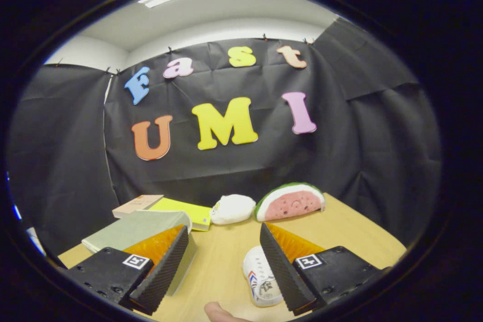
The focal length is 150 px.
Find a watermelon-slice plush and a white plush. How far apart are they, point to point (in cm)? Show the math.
Watermelon-slice plush: pixel (290, 202), depth ≈ 47.3 cm
White plush: pixel (232, 209), depth ≈ 50.3 cm
Offset in the image plane ≈ 20.9 cm
Depth offset = 50.3 − 47.3 = 3.0 cm
Total distance = √(offset in the image plane² + depth offset²) = √(20.9² + 3.0²) = 21.1 cm
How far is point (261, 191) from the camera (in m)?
0.800
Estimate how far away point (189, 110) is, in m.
0.772
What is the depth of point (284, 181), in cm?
78.3
